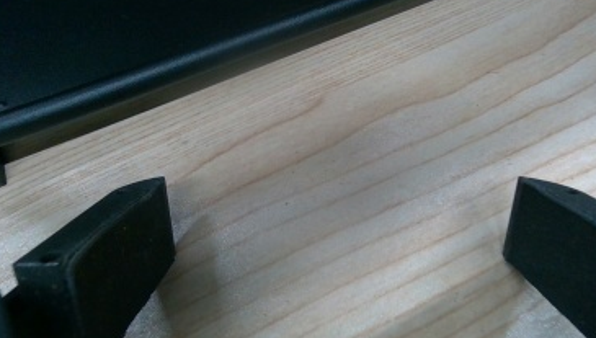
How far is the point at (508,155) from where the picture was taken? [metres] Roughly 0.110 m from the viewpoint.
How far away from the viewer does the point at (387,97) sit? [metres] Looks like 0.119 m.
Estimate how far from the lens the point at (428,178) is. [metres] Approximately 0.106 m.
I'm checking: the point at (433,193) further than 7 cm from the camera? Yes
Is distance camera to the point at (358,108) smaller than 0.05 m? No
